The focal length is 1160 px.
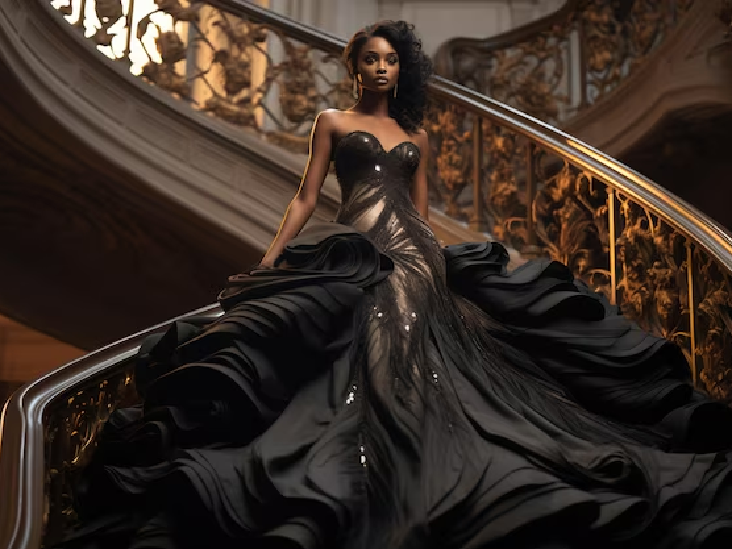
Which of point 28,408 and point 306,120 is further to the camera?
point 306,120

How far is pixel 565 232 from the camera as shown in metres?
5.01

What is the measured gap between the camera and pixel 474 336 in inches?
129

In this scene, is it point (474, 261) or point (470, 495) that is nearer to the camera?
point (470, 495)

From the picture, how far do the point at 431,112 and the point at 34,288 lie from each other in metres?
2.59

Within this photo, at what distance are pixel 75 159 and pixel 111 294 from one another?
123cm

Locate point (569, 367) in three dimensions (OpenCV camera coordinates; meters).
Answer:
(0.56, 0.26, 3.19)

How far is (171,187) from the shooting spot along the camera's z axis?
5852 mm

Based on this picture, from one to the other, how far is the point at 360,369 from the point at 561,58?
492 centimetres

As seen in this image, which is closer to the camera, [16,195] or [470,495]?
[470,495]

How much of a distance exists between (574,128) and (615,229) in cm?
262

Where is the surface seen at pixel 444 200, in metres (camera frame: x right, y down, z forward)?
(0.40, -0.38, 5.96)

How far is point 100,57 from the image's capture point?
19.3ft

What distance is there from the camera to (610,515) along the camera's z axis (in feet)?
8.53

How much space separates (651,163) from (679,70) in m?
0.71

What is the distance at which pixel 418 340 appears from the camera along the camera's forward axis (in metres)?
3.08

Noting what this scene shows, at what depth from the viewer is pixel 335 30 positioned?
9224 mm

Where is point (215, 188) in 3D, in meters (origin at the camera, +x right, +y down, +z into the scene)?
(-0.76, -0.43, 5.88)

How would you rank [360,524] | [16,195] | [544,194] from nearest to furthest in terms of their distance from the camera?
[360,524], [544,194], [16,195]

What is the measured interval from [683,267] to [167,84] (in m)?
3.14

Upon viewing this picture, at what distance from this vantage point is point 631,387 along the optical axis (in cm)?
311

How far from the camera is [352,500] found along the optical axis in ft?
8.63

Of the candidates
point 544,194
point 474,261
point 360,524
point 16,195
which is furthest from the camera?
point 16,195
